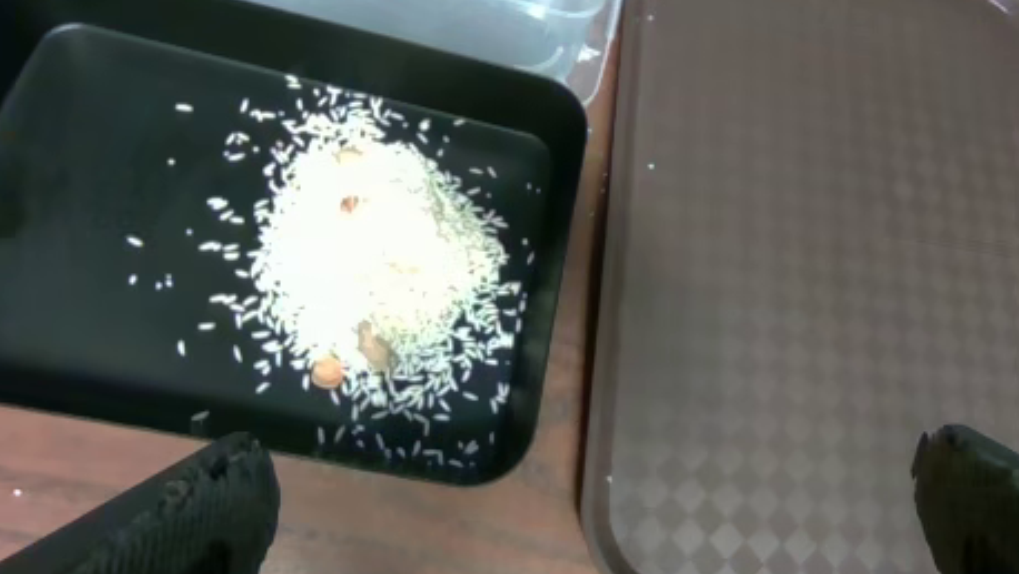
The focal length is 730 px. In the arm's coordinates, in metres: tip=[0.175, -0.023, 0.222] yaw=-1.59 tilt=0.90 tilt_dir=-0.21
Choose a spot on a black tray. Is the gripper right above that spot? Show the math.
Black tray: at (34, 132)
Where the gripper would land: (452, 511)
Offset right in the picture ≈ -0.200 m
Offset up in the picture ≈ 0.154 m
Picture right, in the arm's axes = (cos(yaw), sin(yaw)) = (cos(-1.59), sin(-1.59)) = (-0.019, -1.000)
Picture up, in the arm's axes = (-sin(yaw), cos(yaw)) = (1.000, -0.019)
Move = offset right × picture right + offset up × picture up = -0.200 × (-0.019, -1.000) + 0.154 × (1.000, -0.019) = (0.158, 0.197) m
Goal = tip + move = (0.175, -0.023) + (0.158, 0.197) = (0.333, 0.174) m
Distance to move = √(0.158² + 0.197²) = 0.253 m
Lined up (within 0.02 m)? 0.253 ≥ 0.02, so no
